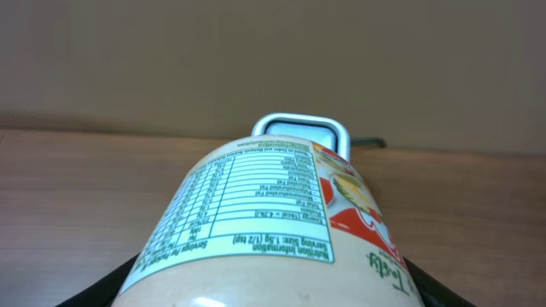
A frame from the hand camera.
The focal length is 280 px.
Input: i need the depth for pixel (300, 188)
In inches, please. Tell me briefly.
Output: Pixel (300, 188) sits 3 inches from the camera.
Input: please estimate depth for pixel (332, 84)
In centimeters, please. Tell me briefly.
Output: The distance between the lens and pixel (332, 84) is 32 centimeters.
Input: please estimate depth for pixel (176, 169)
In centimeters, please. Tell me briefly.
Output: From the viewpoint of this photo, pixel (176, 169) is 35 centimeters away.
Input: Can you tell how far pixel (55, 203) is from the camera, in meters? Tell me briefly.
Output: The range from the camera to pixel (55, 203) is 0.31 meters.
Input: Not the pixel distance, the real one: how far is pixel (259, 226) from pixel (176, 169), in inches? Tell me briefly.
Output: The direct distance between pixel (259, 226) and pixel (176, 169) works out to 12 inches.
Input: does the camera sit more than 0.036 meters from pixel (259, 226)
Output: Yes
